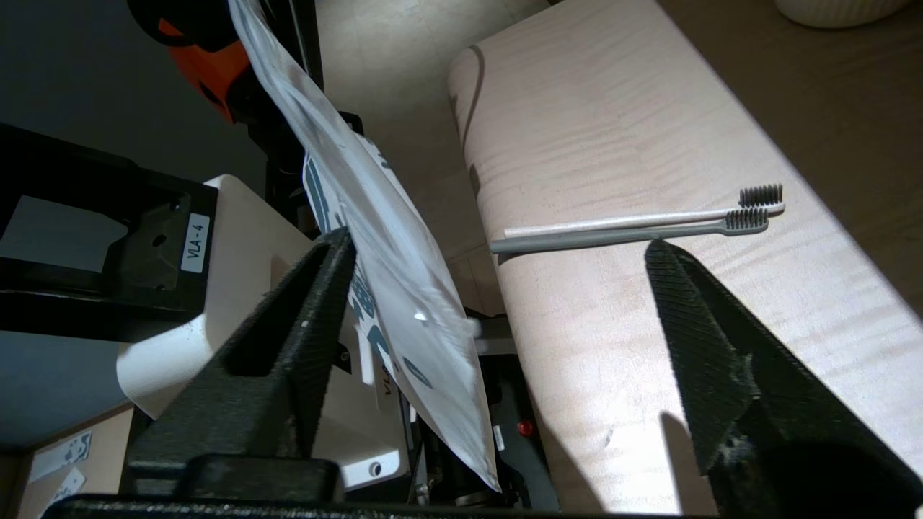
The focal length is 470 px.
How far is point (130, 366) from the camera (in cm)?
24.5
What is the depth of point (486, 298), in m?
1.204
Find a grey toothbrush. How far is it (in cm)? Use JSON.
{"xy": [745, 220], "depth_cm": 29.0}
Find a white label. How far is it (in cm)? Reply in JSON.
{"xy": [197, 231], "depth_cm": 26.6}
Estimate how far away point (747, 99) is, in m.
0.336
